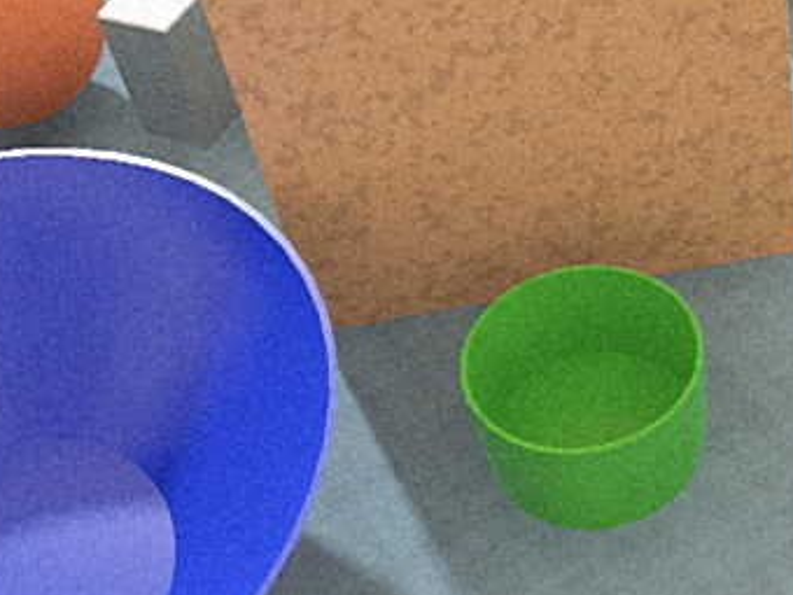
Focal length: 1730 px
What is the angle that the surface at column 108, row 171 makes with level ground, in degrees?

about 62 deg

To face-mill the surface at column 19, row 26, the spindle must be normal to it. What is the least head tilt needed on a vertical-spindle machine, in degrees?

about 65 deg

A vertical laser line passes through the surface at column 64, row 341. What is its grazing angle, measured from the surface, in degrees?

about 47 deg

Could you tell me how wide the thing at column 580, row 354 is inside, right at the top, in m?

about 0.05 m

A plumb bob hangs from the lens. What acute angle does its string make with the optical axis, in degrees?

about 44 deg

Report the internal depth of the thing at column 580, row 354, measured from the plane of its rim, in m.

about 0.03 m

